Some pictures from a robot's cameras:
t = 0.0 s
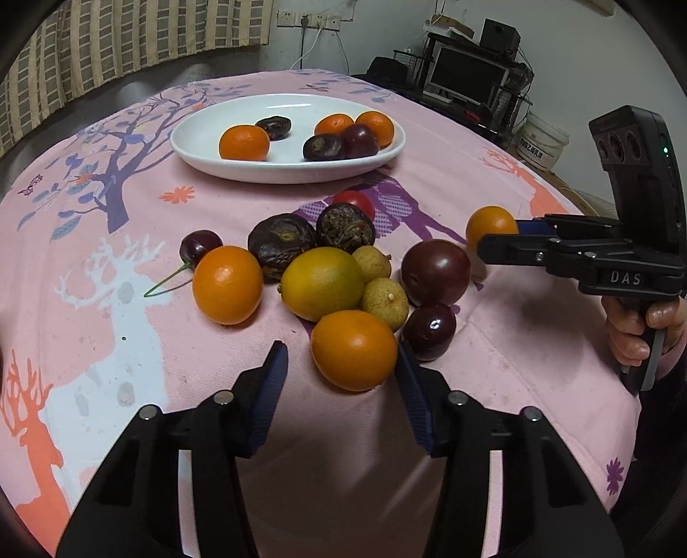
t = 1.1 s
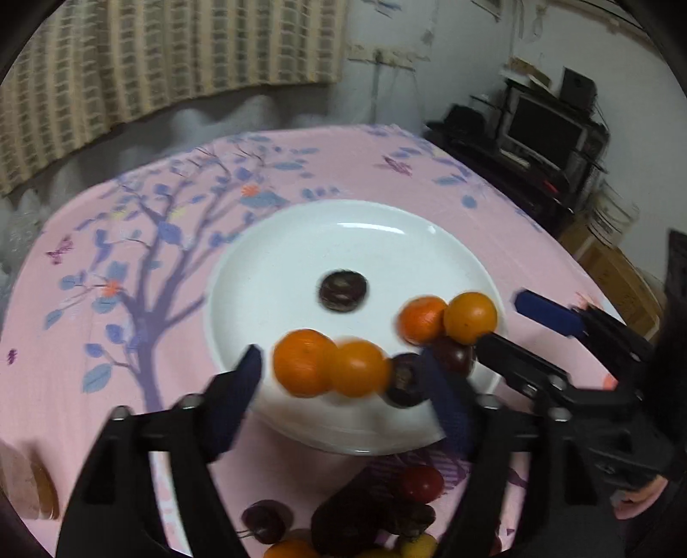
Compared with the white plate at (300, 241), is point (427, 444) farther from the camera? No
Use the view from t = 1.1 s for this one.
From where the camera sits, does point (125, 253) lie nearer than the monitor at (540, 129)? Yes
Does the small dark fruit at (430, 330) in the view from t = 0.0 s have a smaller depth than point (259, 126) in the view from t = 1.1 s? Yes
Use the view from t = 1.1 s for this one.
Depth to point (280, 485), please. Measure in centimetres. 13.4
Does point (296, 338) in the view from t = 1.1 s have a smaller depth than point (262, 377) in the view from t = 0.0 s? No
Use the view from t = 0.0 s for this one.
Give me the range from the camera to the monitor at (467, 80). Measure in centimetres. 99.2
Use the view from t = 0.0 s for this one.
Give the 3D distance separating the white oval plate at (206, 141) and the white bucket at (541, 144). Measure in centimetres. 139.4
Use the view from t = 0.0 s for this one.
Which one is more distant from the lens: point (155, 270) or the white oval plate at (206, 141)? white oval plate at (206, 141)
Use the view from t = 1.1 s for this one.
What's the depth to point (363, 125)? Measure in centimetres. 57.1
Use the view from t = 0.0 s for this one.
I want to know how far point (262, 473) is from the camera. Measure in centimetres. 8.8
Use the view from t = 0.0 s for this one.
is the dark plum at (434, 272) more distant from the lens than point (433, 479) Yes
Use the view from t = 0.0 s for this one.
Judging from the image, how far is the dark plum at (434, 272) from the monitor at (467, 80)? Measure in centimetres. 153.7
